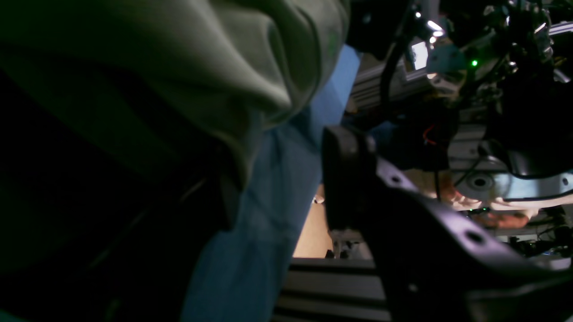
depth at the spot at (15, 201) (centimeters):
6.8
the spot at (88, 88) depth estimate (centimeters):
8.4
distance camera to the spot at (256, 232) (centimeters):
15.3
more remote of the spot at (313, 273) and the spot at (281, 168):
spot at (313, 273)
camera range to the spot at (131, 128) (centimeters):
9.1
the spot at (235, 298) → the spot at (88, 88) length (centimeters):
11.8
